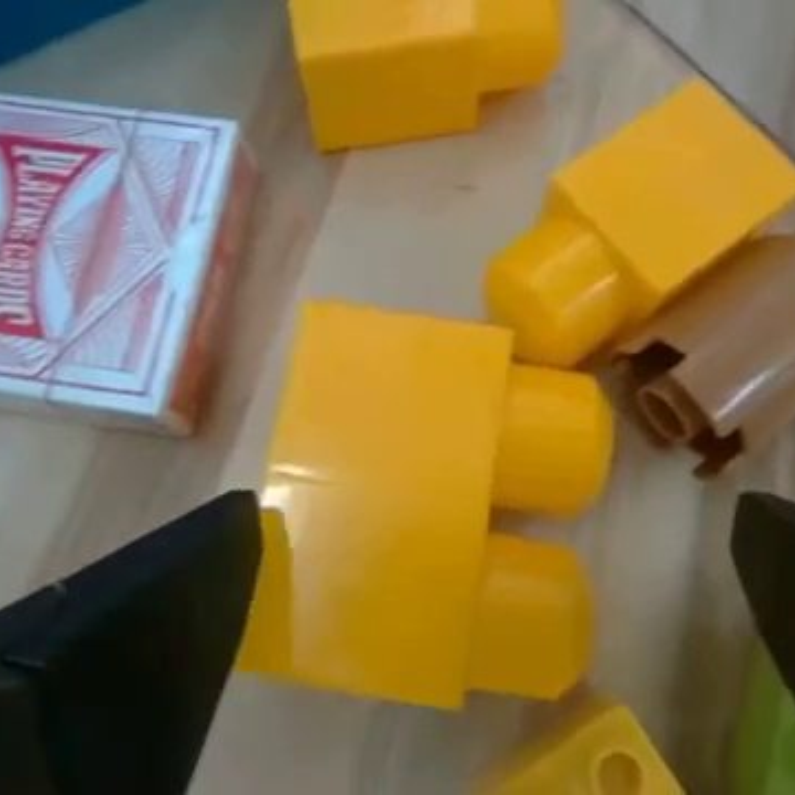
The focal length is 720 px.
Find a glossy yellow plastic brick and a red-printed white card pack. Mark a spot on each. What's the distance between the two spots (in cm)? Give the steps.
Glossy yellow plastic brick: at (683, 184), depth ≈ 13.2 cm
Red-printed white card pack: at (1, 252), depth ≈ 14.2 cm
Difference across the image ≈ 13.3 cm
Depth difference = 14.2 − 13.2 = 1.0 cm
Distance = √(difference across the image² + depth difference²) = √(13.3² + 1.0²) = 13.3 cm
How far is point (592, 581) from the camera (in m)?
0.143
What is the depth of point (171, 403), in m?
0.137
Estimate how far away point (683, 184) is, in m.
0.132
